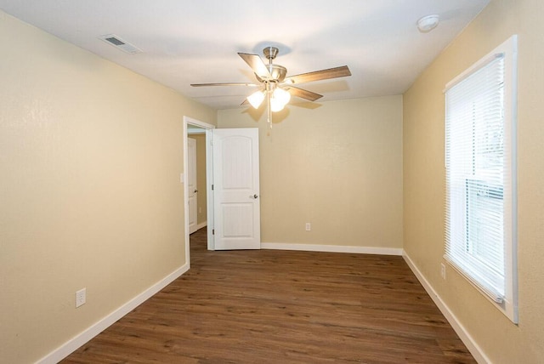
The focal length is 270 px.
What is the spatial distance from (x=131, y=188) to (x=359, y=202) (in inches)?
129

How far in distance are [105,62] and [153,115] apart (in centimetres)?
73

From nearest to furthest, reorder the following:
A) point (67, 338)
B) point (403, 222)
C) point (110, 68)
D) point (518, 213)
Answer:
point (518, 213)
point (67, 338)
point (110, 68)
point (403, 222)

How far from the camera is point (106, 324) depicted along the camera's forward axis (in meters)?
2.43

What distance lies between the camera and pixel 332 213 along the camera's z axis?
442 cm

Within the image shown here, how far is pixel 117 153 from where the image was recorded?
2611mm

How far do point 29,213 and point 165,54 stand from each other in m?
1.64

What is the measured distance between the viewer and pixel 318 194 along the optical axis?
176 inches

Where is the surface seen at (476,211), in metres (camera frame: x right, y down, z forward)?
(1.51, 0.22, 1.98)

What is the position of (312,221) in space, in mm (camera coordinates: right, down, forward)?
(681, 666, 4512)

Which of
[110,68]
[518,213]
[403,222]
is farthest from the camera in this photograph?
[403,222]

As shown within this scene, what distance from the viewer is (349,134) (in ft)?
14.1

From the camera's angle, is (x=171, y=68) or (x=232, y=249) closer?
(x=171, y=68)

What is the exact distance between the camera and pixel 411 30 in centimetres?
205

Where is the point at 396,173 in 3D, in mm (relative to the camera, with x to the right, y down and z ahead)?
(1944, -139, 4180)

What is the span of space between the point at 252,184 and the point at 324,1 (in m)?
3.19

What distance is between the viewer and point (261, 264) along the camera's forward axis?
3938mm

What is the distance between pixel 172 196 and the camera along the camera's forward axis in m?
3.46

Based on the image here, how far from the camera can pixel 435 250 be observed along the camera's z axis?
274 centimetres

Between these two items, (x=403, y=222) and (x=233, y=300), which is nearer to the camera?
(x=233, y=300)

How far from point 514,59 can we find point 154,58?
2669 millimetres

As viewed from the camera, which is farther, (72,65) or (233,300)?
(233,300)

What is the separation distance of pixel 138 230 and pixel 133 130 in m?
1.07
